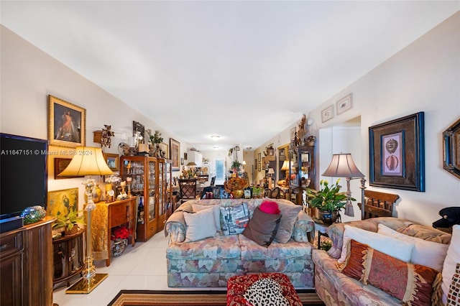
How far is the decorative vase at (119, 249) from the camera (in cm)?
278.9
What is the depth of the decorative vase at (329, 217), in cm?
216.2
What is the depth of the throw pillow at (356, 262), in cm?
151.1
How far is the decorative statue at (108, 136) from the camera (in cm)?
273.6
